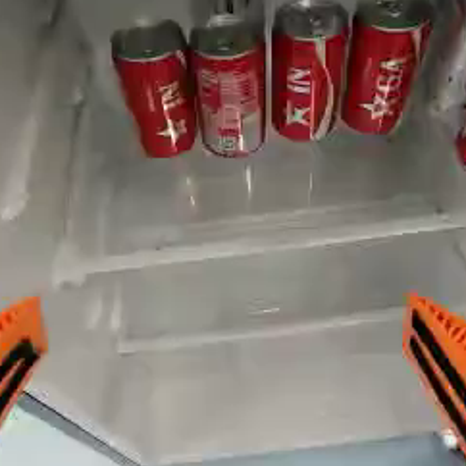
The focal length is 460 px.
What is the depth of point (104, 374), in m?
0.446
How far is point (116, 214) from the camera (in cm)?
51.5
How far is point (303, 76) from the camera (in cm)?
35.0
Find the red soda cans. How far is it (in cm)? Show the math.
Location: (309, 68)
Endpoints: (272, 70), (345, 70)
Span in pixels = 345 - 272 = 73 px
Physical span ~ 5.6 cm
Depth = focal length * physical span / span in pixels = 460 * 5.6 / 73 = 35.3 cm
